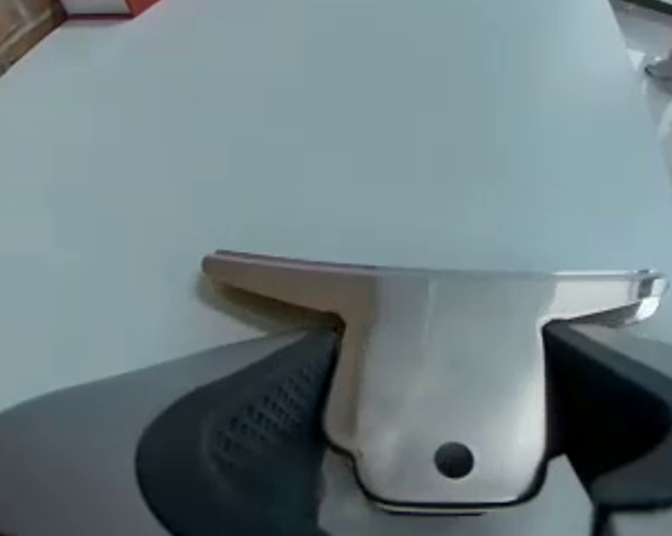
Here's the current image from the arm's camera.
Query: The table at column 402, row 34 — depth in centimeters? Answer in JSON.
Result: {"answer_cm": 19.4}
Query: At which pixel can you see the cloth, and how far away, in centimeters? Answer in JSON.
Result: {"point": null, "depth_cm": null}
